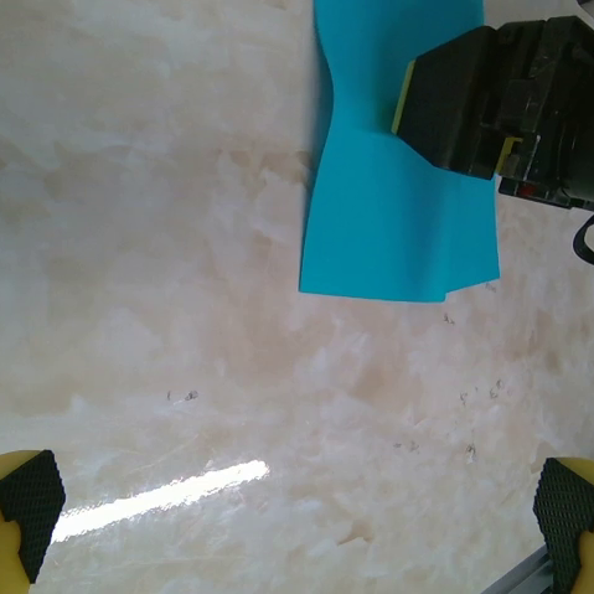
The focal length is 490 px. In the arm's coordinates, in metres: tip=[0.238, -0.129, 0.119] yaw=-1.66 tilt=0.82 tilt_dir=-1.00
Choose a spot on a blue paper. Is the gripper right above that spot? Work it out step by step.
Blue paper: at (399, 228)
Going straight down, the gripper lands at: (105, 396)
Offset right in the picture ~ 0.162 m
Offset up in the picture ~ 0.077 m
Picture right, in the arm's axes = (cos(yaw), sin(yaw)) = (cos(-1.66), sin(-1.66)) = (-0.089, -0.996)
Picture up, in the arm's axes = (-sin(yaw), cos(yaw)) = (0.996, -0.089)
Move = offset right * picture right + offset up * picture up = 0.162 * (-0.089, -0.996) + 0.077 * (0.996, -0.089) = (0.062, -0.168) m
New position = tip + move = (0.238, -0.129) + (0.062, -0.168) = (0.300, -0.297) m
Distance to move = sqrt(0.062**2 + (-0.168)**2) = 0.179 m
Lined up (within 0.02 m)? 0.179 >= 0.02, so no
